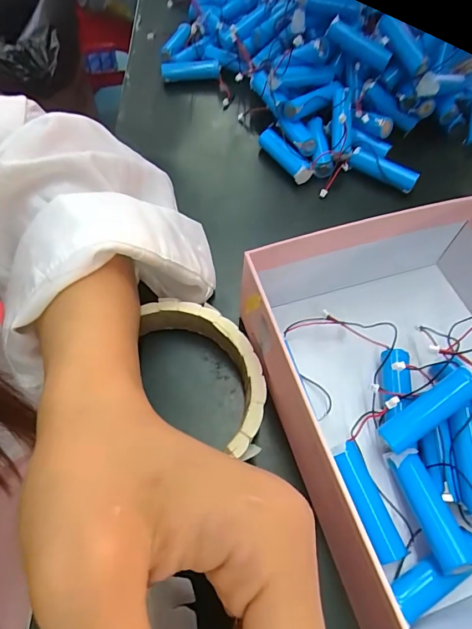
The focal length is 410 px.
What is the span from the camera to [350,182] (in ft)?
0.97

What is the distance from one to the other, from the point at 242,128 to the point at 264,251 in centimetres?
18.6

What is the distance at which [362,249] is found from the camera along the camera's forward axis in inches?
8.70

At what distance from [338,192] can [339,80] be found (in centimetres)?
9.2

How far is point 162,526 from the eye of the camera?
0.09 meters

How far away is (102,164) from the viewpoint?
0.21m

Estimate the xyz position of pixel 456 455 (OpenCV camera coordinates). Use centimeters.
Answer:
(9.5, 6.1, 17.7)

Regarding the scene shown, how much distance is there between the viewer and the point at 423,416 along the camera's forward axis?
0.18 meters

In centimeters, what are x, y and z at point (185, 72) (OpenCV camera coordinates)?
(-4.3, -20.6, 35.0)

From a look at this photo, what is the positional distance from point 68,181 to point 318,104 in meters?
0.20

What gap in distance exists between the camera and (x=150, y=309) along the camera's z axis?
21.8 cm

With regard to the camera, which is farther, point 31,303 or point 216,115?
point 216,115

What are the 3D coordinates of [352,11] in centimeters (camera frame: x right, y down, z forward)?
(8.7, -22.8, 30.8)

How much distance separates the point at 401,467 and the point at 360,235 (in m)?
0.11

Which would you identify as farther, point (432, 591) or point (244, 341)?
point (244, 341)

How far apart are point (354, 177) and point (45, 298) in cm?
22.7

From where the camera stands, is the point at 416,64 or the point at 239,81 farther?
the point at 239,81

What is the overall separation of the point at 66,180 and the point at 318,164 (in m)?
0.17

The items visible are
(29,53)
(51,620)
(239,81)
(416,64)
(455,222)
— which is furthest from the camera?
(29,53)

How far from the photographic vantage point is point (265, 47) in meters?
0.34

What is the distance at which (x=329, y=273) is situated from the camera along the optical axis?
0.23 meters

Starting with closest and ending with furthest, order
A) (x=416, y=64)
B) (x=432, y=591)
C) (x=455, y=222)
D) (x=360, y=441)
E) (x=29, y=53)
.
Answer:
(x=432, y=591) → (x=360, y=441) → (x=455, y=222) → (x=416, y=64) → (x=29, y=53)

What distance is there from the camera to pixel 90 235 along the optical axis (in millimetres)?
173
